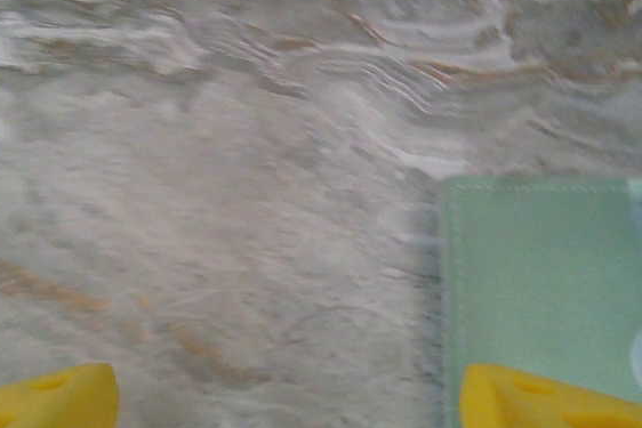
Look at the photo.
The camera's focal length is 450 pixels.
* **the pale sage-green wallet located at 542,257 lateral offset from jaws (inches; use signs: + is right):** 3
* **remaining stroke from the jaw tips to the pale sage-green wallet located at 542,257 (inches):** 2
